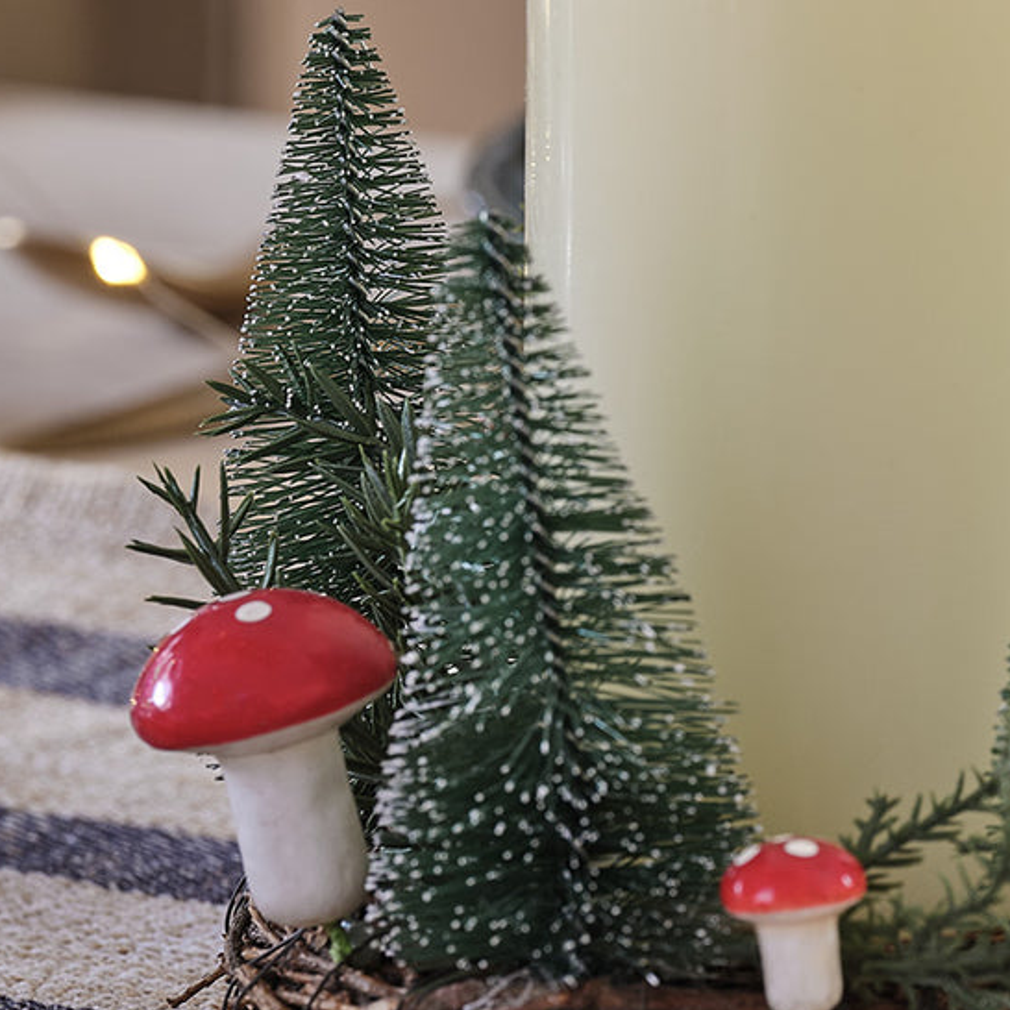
Not the length, the width: how wide is the red mushroom figurine at pixel (274,735)?
That'd be about 30 mm.
For this image, determine the depth of the flameless candle at pixel (859,185).
552 mm.
Along the viewing direction, how far away is the red mushroom figurine at pixel (274,735)?
I'd say 542 mm.
